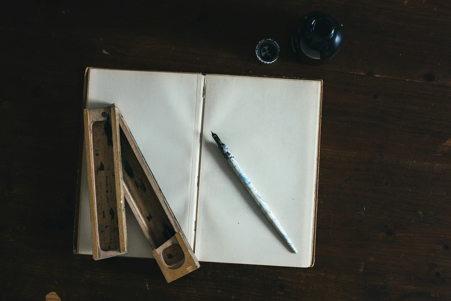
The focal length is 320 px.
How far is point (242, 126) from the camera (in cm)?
37.9
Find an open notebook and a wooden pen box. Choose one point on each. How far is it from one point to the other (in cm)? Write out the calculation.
Open notebook: at (204, 169), depth: about 37.6 cm
Wooden pen box: at (133, 192), depth: about 36.4 cm
Gap in the image plane: about 8.3 cm
Depth gap = 37.6 - 36.4 = 1.2 cm
Straight-line distance = sqrt(gap in the image plane^2 + depth gap^2) = sqrt(8.3^2 + 1.2^2) = 8.4 cm
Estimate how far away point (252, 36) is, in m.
0.394
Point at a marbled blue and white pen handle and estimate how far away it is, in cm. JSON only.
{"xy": [252, 190], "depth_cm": 36.8}
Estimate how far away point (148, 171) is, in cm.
36.0
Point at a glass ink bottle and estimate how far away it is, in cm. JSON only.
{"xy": [317, 37], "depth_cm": 33.0}
